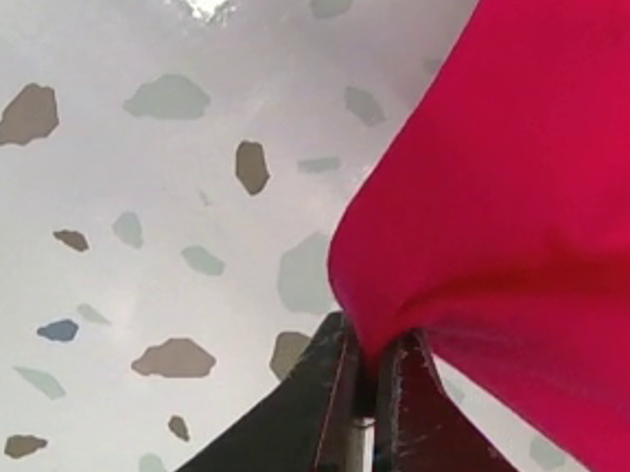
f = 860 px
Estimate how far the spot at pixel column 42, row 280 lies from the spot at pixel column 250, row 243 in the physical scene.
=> approx 5.7 centimeters
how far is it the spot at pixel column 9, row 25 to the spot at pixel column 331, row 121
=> It comes to 7.8 centimeters.
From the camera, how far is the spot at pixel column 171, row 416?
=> Roughly 24.8 centimeters.
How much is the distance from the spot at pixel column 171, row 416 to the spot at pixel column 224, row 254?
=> approx 5.3 centimeters
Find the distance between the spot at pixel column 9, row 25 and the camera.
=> 20.7 centimeters or so.
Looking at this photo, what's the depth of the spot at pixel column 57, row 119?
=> I'd say 21.6 centimeters.
